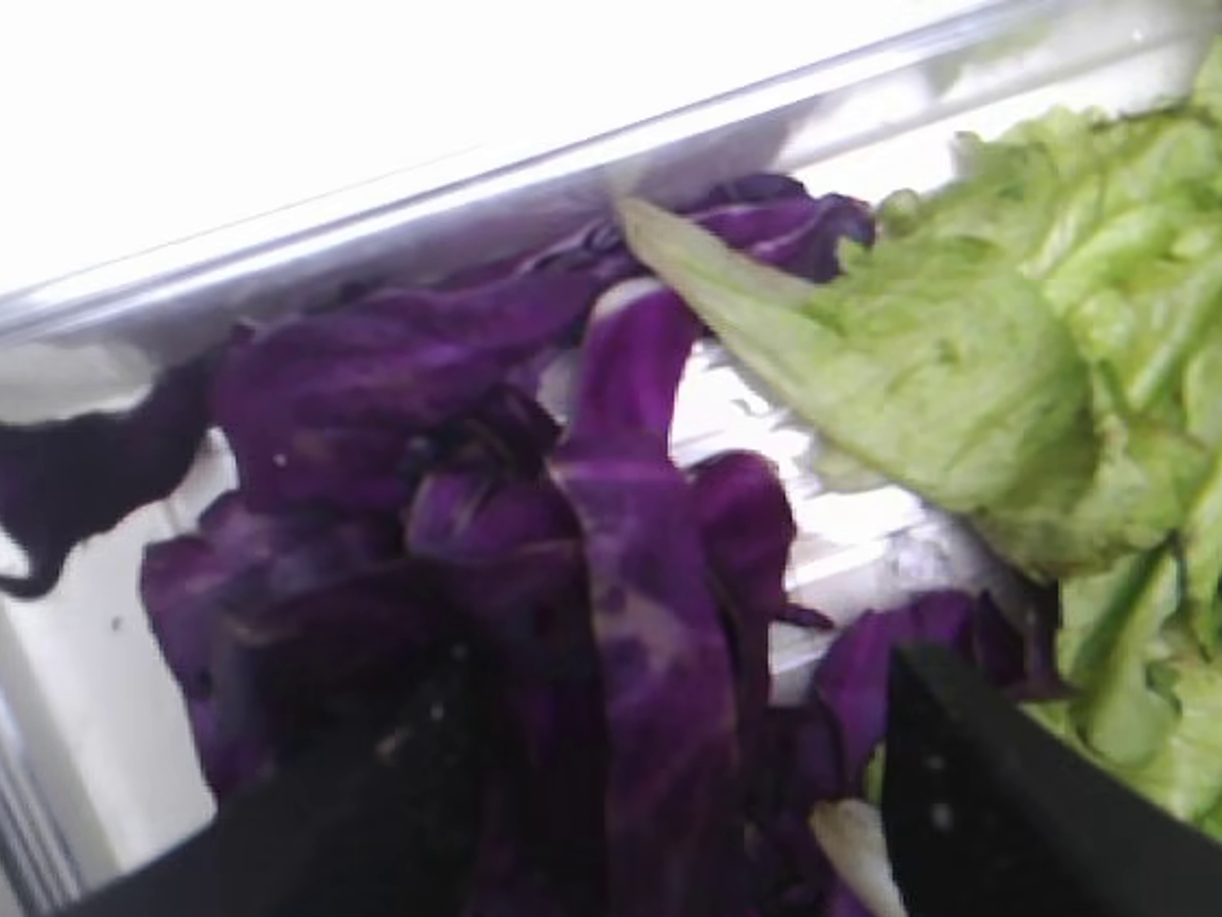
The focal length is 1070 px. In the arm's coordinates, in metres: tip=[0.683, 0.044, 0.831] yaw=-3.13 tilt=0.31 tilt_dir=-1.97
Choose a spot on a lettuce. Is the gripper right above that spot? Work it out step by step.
Lettuce: pixel (1111, 394)
Going straight down, the gripper lands at: (682, 713)
Error right in the picture ≈ 0.051 m
Error up in the picture ≈ 0.036 m
Picture right, in the arm's axes = (cos(yaw), sin(yaw)) = (cos(-3.13), sin(-3.13)) = (-1.000, -0.012)
Picture up, in the arm's axes = (-sin(yaw), cos(yaw)) = (0.012, -1.000)
Move = error right * picture right + error up * picture up = 0.051 * (-1.000, -0.012) + 0.036 * (0.012, -1.000) = (-0.051, -0.037) m
Target = tip + move = (0.683, 0.044) + (-0.051, -0.037) = (0.632, 0.007) m
Distance to move = sqrt((-0.051)^2 + (-0.037)^2) = 0.063 m
Lined up (within 0.02 m)? 0.063 >= 0.02, so no
